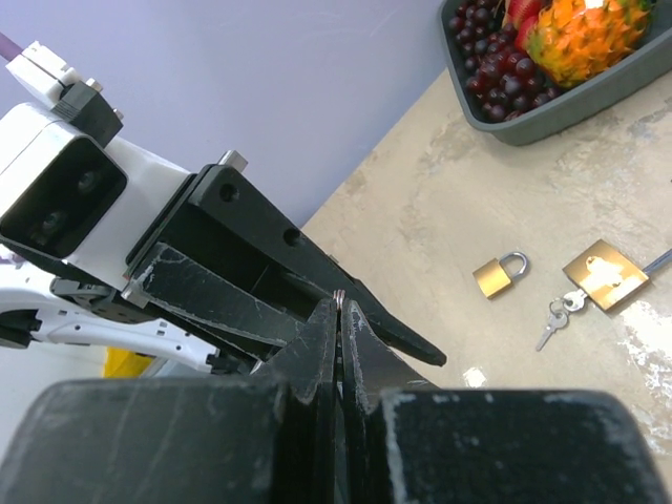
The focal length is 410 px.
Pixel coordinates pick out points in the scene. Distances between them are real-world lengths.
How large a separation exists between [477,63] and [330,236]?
34.1cm

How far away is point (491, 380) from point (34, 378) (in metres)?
2.943

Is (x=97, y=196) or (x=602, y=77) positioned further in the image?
(x=602, y=77)

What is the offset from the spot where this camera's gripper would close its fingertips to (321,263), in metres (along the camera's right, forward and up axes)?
(-0.008, 0.026, 0.016)

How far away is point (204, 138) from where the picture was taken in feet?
2.153

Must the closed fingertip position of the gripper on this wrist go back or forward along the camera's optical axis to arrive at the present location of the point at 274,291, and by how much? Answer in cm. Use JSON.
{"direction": "forward", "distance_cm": 3.4}

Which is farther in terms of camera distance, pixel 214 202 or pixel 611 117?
pixel 611 117

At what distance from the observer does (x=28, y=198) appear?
12.8 centimetres

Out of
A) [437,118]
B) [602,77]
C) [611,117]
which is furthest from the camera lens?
[437,118]

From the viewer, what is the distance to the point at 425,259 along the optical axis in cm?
53.8

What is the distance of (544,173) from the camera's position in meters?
0.471

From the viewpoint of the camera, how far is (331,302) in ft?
0.455

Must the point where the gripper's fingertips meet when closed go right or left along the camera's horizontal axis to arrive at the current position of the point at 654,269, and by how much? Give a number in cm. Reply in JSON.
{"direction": "right", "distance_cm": 27.2}

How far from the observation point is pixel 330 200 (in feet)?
2.456

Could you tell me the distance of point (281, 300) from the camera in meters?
0.185

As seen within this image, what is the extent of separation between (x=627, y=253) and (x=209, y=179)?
38.0 cm

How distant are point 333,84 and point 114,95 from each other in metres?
0.325

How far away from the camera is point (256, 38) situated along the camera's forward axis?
59.9cm

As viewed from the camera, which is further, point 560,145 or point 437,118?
point 437,118

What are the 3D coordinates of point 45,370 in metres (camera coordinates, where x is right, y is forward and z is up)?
(-1.861, 2.541, -0.696)

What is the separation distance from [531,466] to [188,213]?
0.162 meters

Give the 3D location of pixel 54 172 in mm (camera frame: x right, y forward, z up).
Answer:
(-93, 131, 28)

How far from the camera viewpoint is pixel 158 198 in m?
0.172

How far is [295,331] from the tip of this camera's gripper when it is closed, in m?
0.028

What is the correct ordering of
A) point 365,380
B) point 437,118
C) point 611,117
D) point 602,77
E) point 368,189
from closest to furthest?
point 365,380 < point 602,77 < point 611,117 < point 437,118 < point 368,189

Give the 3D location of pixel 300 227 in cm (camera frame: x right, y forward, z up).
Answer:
(-8.4, 80.3, 6.0)

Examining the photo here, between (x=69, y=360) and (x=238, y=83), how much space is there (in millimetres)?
2801
